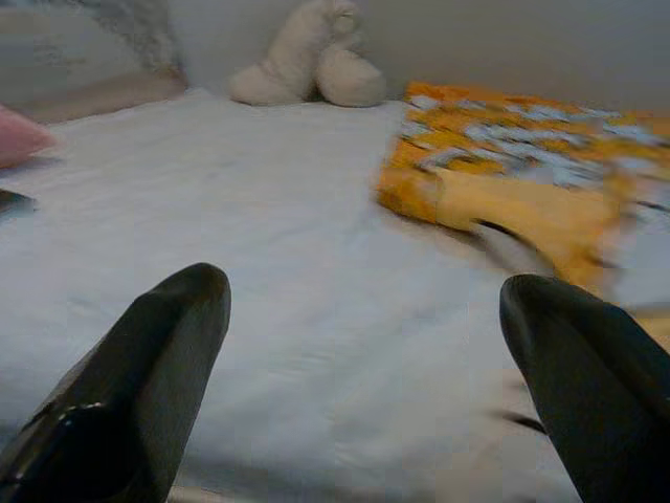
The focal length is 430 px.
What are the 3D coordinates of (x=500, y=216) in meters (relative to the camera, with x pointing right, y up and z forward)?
(0.161, 0.034, 0.417)

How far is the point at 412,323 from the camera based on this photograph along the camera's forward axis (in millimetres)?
353

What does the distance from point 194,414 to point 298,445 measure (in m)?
0.229

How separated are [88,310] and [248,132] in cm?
61.2

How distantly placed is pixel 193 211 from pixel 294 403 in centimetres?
32.7

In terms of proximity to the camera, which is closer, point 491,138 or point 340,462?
point 340,462

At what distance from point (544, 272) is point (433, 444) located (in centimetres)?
18.7

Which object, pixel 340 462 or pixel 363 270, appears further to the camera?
pixel 363 270

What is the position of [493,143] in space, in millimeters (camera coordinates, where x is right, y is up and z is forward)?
(305, 210, 826)

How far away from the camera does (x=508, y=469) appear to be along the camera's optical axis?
0.878ft

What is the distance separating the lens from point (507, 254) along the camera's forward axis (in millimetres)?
412

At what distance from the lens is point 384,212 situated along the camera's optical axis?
1.789 feet

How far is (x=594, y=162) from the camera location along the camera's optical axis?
72.6 centimetres

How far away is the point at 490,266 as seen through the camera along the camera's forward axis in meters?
0.419

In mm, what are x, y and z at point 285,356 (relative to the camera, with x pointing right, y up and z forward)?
(-40, -82, 330)

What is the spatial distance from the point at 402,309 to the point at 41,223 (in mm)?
439

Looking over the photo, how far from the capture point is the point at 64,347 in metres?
0.343

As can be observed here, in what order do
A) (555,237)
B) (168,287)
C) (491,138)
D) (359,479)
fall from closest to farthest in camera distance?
(168,287)
(359,479)
(555,237)
(491,138)

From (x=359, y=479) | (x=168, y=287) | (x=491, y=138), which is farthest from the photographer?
(x=491, y=138)

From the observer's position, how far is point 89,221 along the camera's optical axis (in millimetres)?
514

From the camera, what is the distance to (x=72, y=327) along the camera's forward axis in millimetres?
359
